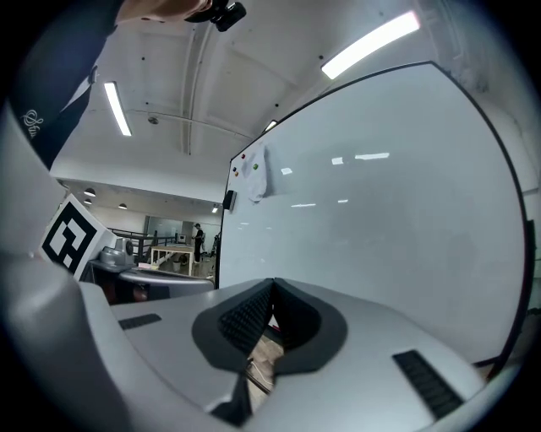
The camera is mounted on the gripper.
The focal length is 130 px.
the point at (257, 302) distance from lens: 8.5 centimeters
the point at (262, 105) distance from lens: 180.1 centimeters
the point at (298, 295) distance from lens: 8.0 centimeters
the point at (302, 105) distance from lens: 48.0 centimeters
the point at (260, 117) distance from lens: 206.6 centimeters
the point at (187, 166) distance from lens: 274.7 centimeters
